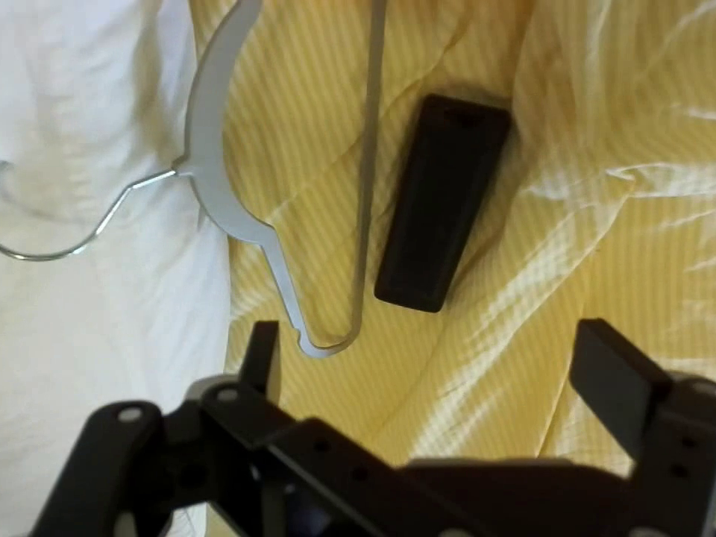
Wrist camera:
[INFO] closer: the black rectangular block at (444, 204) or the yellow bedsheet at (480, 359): The black rectangular block
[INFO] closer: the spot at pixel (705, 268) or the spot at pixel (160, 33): The spot at pixel (160, 33)
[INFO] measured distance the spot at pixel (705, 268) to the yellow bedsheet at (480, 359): 16.7 cm
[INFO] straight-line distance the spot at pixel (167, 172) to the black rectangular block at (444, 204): 18.8 cm
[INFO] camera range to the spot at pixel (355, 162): 37.8 cm
